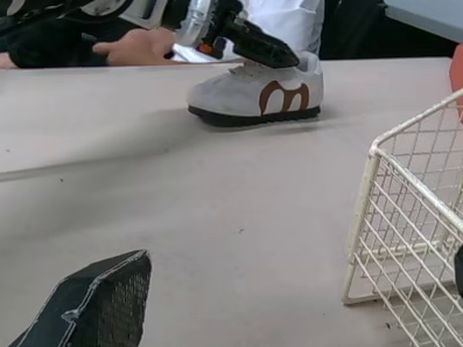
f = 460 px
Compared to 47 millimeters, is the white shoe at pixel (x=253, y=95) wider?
yes
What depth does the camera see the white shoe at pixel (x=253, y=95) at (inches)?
about 18.2 inches
